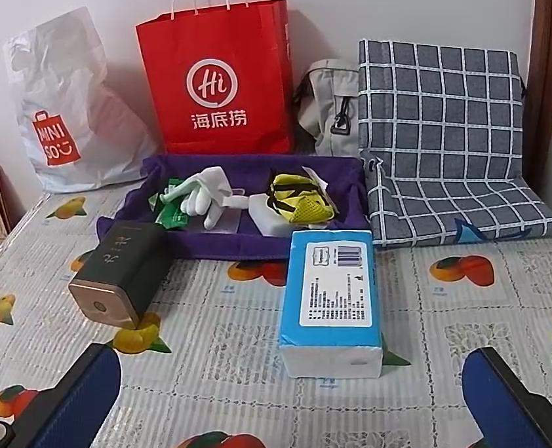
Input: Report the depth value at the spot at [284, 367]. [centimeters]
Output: Close to 38 centimeters.
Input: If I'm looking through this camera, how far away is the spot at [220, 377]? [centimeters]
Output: 37 centimeters.
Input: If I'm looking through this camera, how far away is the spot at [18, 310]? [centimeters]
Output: Roughly 47 centimeters.
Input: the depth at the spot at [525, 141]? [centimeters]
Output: Close to 70 centimeters.
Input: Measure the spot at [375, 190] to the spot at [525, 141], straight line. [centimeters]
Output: I'd say 43 centimeters.
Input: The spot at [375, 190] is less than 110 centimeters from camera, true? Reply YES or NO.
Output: YES
